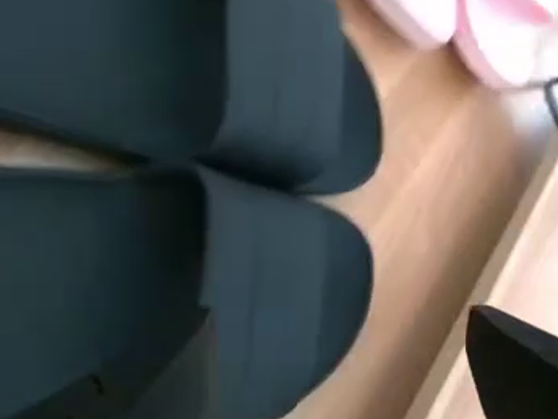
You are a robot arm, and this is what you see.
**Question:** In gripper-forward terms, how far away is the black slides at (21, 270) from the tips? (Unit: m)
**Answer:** Approx. 0.053 metres.

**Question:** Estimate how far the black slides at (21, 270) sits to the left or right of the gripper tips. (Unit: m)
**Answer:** About 0.097 metres to the left, I think.

